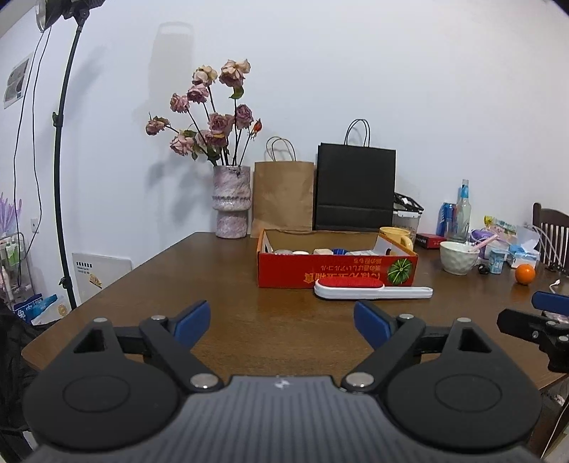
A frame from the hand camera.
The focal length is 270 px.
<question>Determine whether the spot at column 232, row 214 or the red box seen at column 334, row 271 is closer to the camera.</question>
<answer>the red box seen at column 334, row 271</answer>
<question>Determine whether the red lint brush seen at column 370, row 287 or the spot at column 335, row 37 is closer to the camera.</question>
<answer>the red lint brush seen at column 370, row 287</answer>
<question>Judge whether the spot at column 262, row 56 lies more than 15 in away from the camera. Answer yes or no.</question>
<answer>yes</answer>
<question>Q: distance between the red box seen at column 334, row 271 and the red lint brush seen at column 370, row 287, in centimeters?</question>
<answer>about 7.6 cm</answer>
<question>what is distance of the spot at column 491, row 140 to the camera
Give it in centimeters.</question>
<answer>about 80.6 cm</answer>
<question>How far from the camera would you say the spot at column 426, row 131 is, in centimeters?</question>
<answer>about 83.5 cm</answer>
